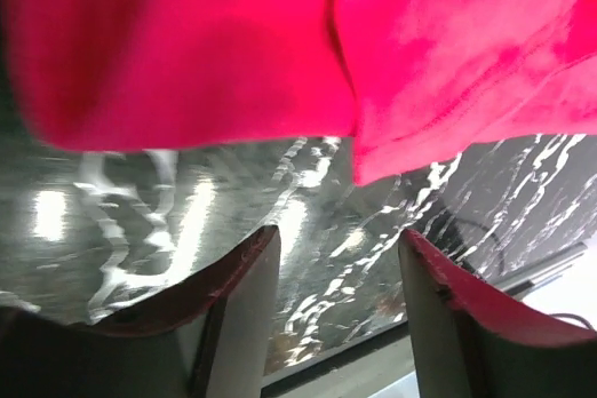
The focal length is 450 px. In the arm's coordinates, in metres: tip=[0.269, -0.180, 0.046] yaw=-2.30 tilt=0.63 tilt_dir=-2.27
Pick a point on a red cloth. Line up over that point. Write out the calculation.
Red cloth: at (172, 24)
Where the gripper would land: (283, 169)
Offset right in the picture ~ -0.027 m
Offset up in the picture ~ 0.075 m
Picture right, in the arm's axes = (cos(yaw), sin(yaw)) = (cos(-2.30), sin(-2.30)) = (-0.666, -0.746)
Picture up, in the arm's axes = (-sin(yaw), cos(yaw)) = (0.746, -0.666)
Move = offset right * picture right + offset up * picture up = -0.027 * (-0.666, -0.746) + 0.075 * (0.746, -0.666) = (0.074, -0.030) m
Goal = tip + move = (0.269, -0.180) + (0.074, -0.030) = (0.343, -0.210) m
Length of the move = sqrt(0.074**2 + (-0.030)**2) = 0.080 m
Already lined up (within 0.02 m)? 0.080 >= 0.02, so no
